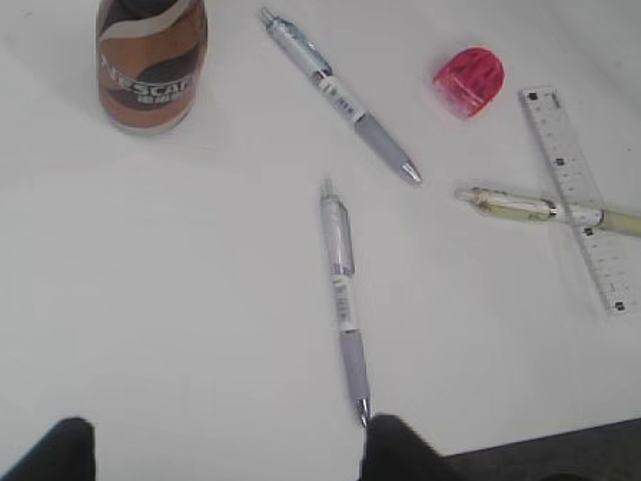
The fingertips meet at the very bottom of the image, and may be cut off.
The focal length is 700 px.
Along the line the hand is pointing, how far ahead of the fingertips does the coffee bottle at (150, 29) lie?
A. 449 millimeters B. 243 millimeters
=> B
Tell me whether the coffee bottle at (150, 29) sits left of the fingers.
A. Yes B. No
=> A
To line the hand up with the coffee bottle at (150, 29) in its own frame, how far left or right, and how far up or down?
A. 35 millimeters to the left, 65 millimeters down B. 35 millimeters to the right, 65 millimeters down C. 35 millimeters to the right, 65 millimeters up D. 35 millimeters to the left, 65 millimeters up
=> D
